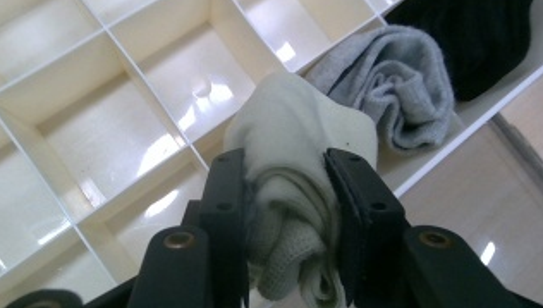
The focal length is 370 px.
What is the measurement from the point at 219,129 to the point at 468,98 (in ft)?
0.413

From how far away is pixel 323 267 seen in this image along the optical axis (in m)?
0.090

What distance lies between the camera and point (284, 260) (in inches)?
3.34

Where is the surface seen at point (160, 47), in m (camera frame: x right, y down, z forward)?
(-0.063, -0.060, 0.207)

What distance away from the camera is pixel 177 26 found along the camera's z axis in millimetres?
200

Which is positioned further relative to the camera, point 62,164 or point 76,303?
point 62,164

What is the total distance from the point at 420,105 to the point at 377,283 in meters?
0.095

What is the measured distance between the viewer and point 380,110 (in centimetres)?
16.1

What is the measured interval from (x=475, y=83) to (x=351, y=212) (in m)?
0.139

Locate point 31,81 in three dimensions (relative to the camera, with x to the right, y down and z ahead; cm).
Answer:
(-10.4, -3.1, 15.4)

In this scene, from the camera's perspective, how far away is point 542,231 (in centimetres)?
24.5

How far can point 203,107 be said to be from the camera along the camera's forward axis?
0.686 feet

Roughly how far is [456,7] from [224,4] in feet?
0.368

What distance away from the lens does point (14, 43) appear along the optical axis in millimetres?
192

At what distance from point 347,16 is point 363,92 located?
0.209 ft

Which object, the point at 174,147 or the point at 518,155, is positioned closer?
the point at 174,147

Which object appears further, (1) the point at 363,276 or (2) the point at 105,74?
(2) the point at 105,74

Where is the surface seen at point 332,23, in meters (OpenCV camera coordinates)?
(0.035, -0.076, 0.219)

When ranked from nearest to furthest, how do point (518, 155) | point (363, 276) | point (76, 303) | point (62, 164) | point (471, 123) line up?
point (76, 303)
point (363, 276)
point (471, 123)
point (62, 164)
point (518, 155)

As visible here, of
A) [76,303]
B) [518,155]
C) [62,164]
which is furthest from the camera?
[518,155]

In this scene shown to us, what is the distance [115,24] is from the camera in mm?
160

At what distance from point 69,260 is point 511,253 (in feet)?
0.842

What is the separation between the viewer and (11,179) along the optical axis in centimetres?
18.3
